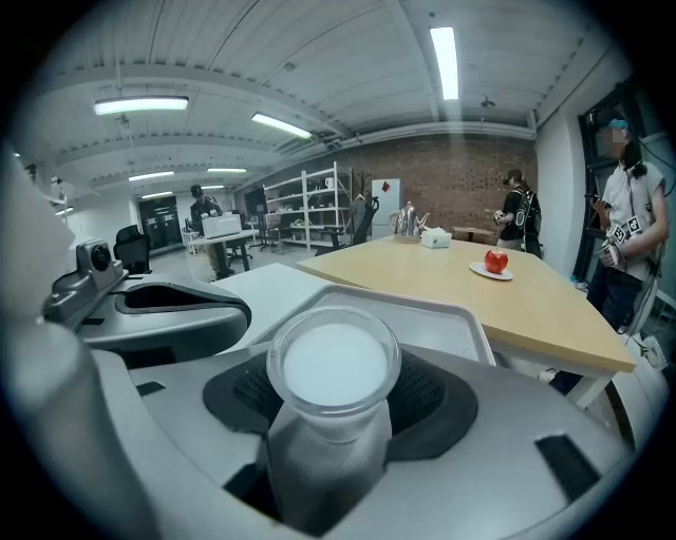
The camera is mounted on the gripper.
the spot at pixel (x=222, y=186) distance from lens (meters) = 4.76
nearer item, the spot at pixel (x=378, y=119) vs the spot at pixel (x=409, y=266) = spot at pixel (x=409, y=266)
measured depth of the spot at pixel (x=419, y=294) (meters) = 0.33
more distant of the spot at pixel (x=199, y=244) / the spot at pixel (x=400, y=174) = spot at pixel (x=400, y=174)
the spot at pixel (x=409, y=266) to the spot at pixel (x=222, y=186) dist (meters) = 6.82
